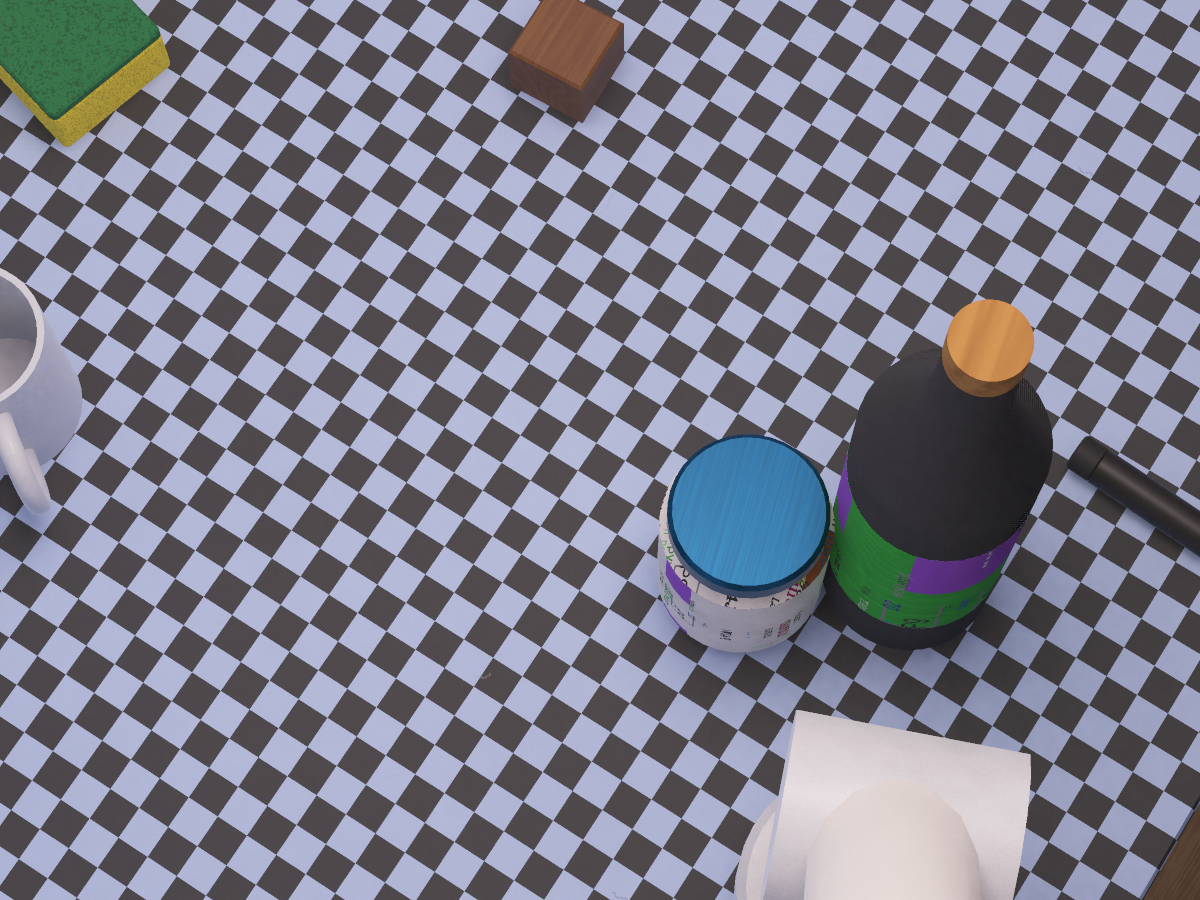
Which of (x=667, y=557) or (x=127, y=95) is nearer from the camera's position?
(x=667, y=557)

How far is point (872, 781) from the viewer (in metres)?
1.051

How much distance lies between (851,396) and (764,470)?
131 mm

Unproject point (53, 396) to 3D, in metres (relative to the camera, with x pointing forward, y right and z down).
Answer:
(1.257, -0.237, -0.023)

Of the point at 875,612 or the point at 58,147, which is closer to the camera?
the point at 875,612

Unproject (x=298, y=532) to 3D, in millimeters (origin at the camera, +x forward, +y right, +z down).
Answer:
(1291, -134, 37)

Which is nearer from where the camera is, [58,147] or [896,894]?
[896,894]

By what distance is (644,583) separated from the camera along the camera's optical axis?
1.284m

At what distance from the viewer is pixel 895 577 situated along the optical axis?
116.9cm

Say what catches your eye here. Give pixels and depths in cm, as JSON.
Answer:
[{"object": "jar", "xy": [744, 543], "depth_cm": 118.2}, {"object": "mug", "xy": [35, 397], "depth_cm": 123.7}]

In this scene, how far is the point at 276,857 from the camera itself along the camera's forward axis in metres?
1.248

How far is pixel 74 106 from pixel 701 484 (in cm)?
35.3

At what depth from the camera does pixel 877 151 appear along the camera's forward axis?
1.344 m

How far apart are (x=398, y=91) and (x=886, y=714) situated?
36.9 cm

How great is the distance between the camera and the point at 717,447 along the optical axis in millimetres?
1194

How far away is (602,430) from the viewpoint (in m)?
1.305

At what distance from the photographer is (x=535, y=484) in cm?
129.7

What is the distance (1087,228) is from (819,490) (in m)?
0.230
